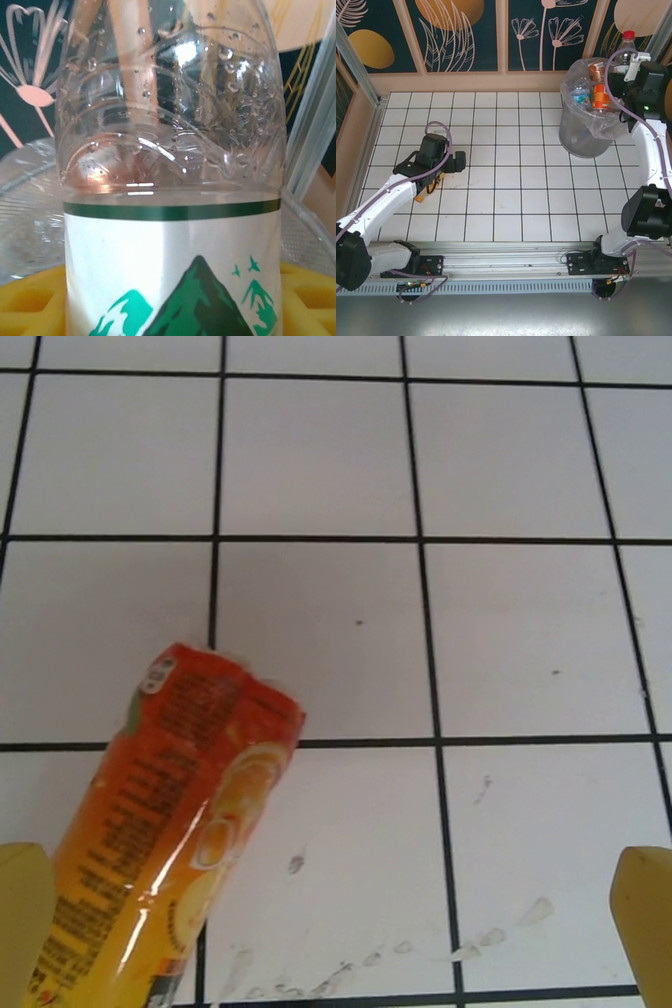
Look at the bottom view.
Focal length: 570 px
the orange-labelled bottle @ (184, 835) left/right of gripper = left
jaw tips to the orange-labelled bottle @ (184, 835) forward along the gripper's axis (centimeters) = 6.6
